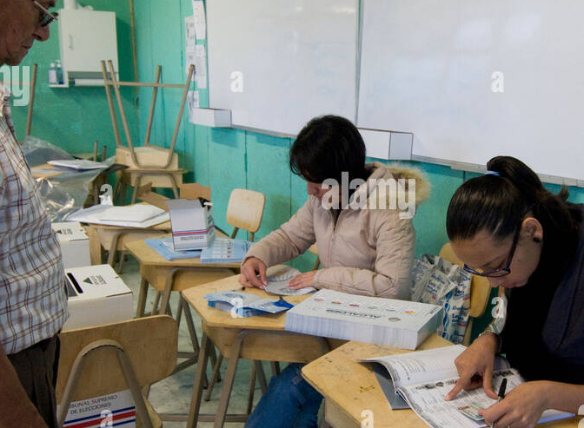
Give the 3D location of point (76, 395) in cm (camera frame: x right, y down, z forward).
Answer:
(-54, 46, 184)

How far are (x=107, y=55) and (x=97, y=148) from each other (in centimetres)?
89

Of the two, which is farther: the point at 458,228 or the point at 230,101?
the point at 230,101

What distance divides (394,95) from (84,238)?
4.68 ft

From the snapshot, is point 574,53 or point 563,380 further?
point 574,53

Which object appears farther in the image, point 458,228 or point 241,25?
point 241,25

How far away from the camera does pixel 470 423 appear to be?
1305 millimetres

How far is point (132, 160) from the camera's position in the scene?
5.86 meters

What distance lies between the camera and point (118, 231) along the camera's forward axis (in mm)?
3386

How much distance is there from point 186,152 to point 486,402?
491 cm

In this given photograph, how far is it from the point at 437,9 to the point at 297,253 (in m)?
1.09

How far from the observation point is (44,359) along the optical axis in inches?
50.5

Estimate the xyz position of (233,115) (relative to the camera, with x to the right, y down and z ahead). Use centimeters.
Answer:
(-38, -66, 482)

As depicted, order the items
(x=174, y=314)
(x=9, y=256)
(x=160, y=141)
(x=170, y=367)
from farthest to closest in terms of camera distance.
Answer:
(x=160, y=141) → (x=174, y=314) → (x=170, y=367) → (x=9, y=256)

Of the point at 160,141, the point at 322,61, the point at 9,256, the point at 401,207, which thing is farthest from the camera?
the point at 160,141

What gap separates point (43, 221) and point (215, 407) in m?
2.14

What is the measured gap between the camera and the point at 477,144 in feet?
8.26

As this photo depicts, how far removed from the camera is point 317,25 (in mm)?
3630

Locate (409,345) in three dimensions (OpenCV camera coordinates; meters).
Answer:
(0.30, 0.33, 1.74)

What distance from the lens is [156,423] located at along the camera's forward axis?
207 cm

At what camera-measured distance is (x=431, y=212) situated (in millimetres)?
2859

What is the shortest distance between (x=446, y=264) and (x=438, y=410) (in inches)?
45.0

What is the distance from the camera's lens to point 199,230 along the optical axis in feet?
9.43
